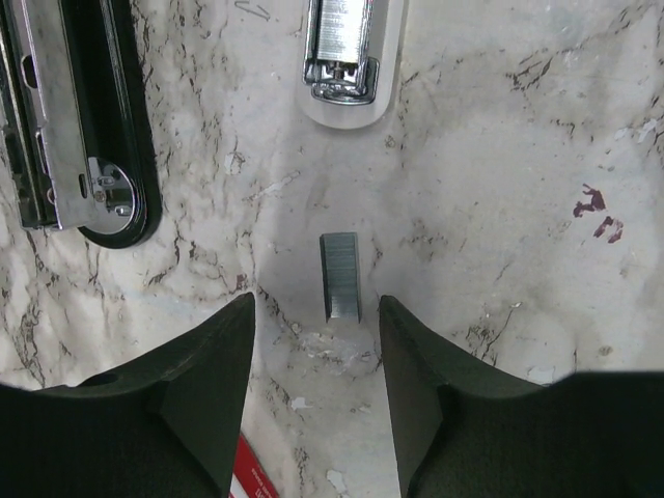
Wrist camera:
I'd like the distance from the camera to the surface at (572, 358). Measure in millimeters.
Approximately 147mm.
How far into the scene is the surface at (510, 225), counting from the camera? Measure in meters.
Approximately 0.137m.
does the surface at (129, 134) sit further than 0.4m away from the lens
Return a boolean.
False
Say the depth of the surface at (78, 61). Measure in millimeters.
Approximately 129mm.
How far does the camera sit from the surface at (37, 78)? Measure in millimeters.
Approximately 118mm.
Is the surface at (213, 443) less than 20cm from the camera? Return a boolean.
True
